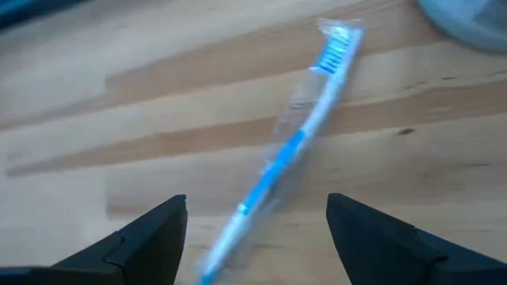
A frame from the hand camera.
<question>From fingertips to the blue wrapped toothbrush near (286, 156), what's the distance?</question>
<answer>7.0 cm</answer>
